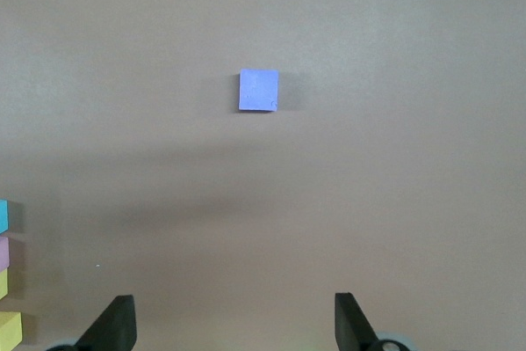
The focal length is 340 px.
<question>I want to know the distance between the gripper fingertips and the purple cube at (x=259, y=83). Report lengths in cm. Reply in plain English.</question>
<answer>roughly 41.7 cm</answer>
